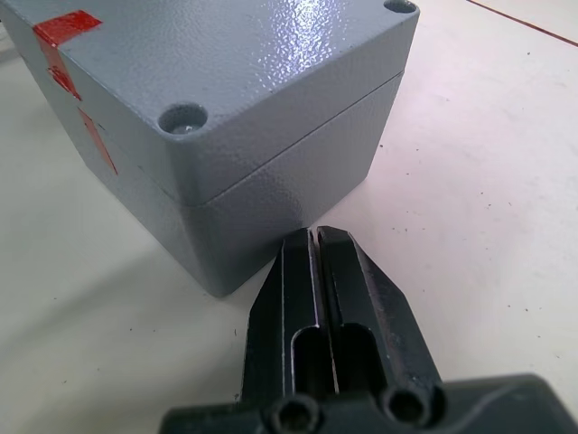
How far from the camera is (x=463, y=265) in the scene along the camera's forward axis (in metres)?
0.106

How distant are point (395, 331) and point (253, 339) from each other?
2.5 cm

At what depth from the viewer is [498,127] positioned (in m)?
0.145

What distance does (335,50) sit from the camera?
66 mm

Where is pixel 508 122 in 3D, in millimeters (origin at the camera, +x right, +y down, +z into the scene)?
(94, -41, 148)

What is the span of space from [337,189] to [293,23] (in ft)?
0.159

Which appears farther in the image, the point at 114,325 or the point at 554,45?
the point at 554,45

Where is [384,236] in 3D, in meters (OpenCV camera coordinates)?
(0.030, 0.006, 0.109)

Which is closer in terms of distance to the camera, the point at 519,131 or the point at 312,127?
the point at 312,127

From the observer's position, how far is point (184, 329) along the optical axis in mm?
92

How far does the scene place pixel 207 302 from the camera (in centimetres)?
9.7

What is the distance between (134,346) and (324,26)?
3.45 inches

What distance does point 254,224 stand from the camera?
0.079 metres

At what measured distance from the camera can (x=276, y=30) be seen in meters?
0.069

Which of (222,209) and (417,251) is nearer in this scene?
(222,209)

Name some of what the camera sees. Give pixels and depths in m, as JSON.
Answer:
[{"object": "lid", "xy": [218, 63], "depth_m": 0.063}]

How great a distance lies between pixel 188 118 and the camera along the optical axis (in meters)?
0.057

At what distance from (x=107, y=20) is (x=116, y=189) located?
0.048 m
